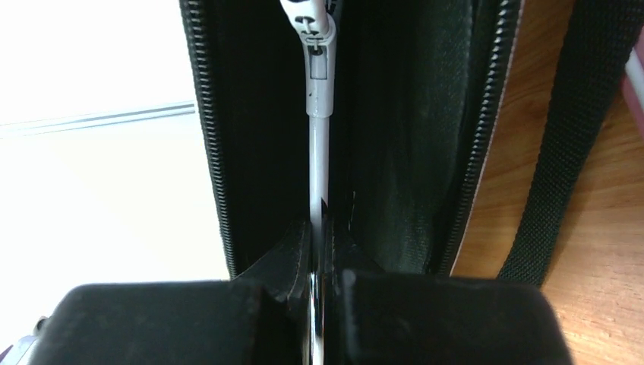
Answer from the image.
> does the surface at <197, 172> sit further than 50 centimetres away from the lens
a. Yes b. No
a.
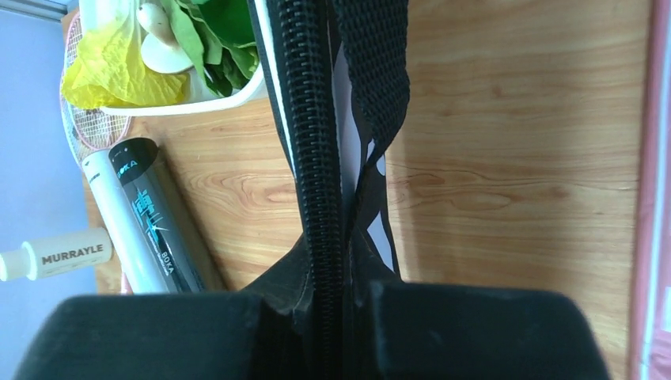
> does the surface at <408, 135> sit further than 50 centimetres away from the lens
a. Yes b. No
b.
